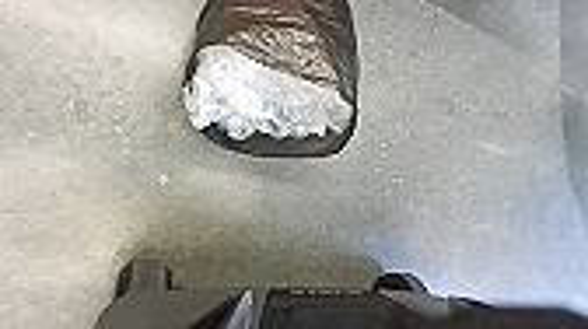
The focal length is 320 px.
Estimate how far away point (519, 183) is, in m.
1.15
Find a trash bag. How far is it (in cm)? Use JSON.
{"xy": [271, 82], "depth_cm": 45.5}
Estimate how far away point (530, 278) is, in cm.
119.7
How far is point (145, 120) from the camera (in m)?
0.58
